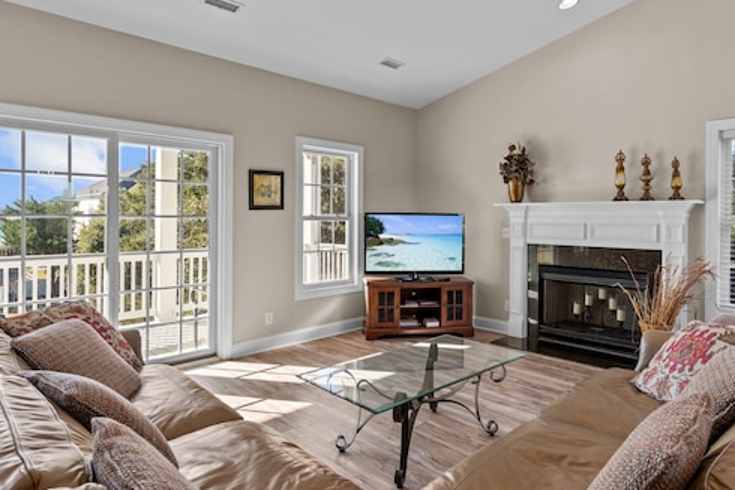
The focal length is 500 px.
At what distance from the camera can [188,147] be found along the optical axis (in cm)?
426

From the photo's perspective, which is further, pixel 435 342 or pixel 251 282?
pixel 251 282

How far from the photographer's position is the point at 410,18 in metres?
3.95

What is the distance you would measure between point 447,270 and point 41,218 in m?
3.66

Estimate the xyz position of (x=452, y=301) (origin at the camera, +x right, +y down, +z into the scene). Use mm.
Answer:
(904, 597, 5278)

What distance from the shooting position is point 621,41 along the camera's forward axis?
14.2ft

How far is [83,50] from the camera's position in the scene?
3.59 meters

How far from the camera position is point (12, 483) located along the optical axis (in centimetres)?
103

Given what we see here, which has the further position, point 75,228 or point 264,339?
point 264,339

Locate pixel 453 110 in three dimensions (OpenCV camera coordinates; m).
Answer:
(1.01, -1.58, 5.69)

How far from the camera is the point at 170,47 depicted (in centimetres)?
400

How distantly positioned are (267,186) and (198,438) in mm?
2994

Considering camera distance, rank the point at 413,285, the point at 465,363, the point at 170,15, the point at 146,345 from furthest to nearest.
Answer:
the point at 413,285
the point at 146,345
the point at 170,15
the point at 465,363

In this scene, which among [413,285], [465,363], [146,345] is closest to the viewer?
[465,363]

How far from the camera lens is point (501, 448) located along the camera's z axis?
1861 mm

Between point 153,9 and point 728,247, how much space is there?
188 inches

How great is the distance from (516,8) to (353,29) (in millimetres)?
1374

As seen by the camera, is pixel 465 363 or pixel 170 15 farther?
pixel 170 15

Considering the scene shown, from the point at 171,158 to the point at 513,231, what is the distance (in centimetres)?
332

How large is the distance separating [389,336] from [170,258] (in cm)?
226

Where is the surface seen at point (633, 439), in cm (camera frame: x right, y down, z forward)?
(69, 50, 128)

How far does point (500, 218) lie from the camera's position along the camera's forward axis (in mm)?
5365

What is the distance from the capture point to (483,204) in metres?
5.50
